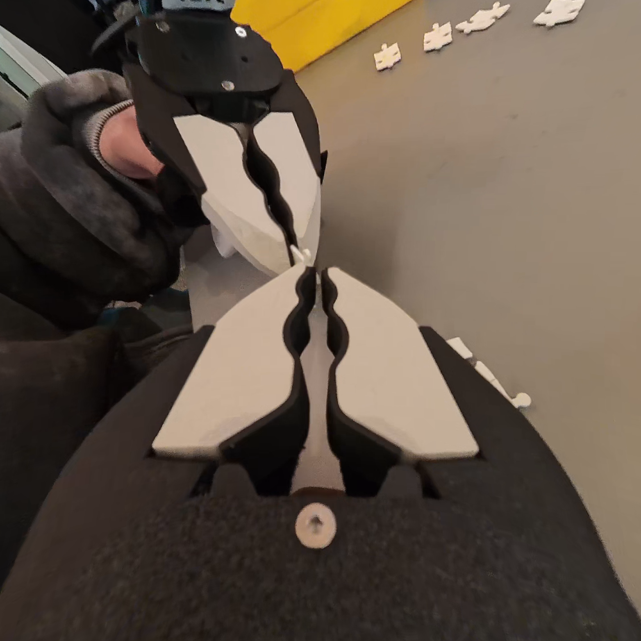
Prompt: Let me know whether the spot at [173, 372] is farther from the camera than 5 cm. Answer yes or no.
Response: Yes.

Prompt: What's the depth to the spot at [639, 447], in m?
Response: 0.129 m, roughly.

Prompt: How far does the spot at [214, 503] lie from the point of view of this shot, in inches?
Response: That's 2.1 in.

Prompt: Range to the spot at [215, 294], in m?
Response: 0.258 m.

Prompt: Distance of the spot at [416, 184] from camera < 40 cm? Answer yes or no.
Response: Yes.

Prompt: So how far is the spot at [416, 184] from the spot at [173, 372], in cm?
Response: I'd say 21.0 cm.

